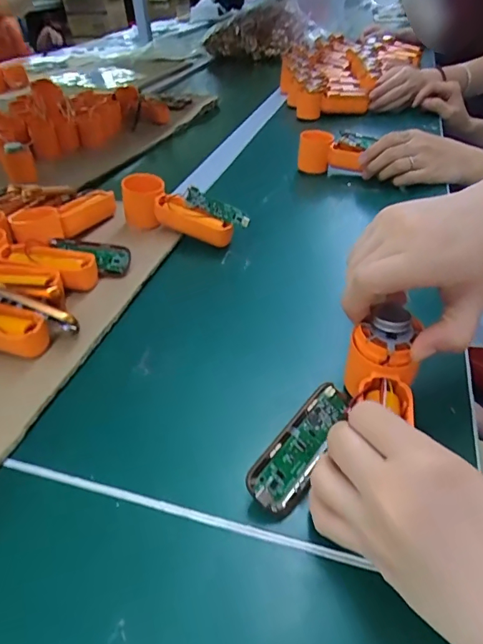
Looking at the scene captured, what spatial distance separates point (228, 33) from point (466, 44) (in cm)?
66.1

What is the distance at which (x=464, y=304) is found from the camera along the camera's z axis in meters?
0.251

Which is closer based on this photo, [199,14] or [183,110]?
[183,110]

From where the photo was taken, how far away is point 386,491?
17.8 cm

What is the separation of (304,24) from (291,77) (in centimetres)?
57.3

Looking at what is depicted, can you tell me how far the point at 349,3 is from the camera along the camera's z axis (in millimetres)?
1402

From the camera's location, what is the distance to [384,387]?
265 millimetres

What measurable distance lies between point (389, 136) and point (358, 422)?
450 mm

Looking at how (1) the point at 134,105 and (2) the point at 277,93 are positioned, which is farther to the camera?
(2) the point at 277,93

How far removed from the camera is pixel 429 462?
0.575ft

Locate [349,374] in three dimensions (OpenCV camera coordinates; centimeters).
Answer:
(7.2, 3.5, 29.8)

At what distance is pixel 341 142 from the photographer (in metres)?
0.584

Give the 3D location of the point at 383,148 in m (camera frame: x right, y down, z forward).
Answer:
(0.172, -0.209, 0.539)

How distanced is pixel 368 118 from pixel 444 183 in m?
0.272

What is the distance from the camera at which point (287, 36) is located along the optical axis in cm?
127.1

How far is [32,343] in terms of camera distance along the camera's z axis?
321 mm

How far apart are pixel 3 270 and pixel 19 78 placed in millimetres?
910

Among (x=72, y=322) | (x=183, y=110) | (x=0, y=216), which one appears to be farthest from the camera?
(x=183, y=110)

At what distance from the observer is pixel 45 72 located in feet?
4.179

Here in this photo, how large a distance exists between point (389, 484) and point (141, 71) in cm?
130.9

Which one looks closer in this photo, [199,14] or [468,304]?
[468,304]

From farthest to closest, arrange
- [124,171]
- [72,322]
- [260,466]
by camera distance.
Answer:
1. [124,171]
2. [72,322]
3. [260,466]

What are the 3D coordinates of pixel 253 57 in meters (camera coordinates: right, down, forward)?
(0.037, -0.813, 1.369)
